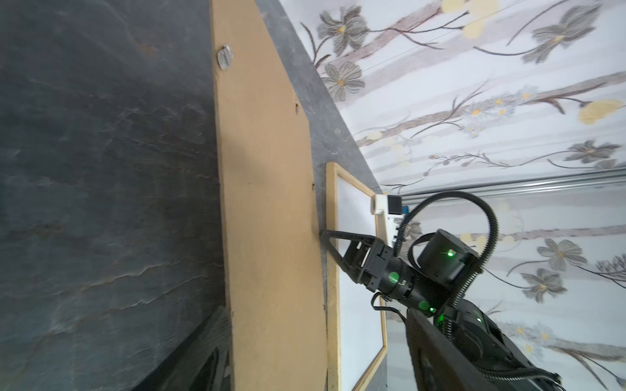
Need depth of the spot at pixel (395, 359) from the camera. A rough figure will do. 748 millimeters
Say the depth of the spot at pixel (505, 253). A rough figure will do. 732 millimeters
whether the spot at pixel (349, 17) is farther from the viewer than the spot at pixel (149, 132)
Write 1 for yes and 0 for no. 1
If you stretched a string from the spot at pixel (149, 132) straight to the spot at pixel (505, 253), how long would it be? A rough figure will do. 974 millimeters
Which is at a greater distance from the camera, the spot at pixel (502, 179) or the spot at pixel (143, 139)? The spot at pixel (502, 179)
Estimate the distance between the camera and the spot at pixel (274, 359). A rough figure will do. 160 millimeters
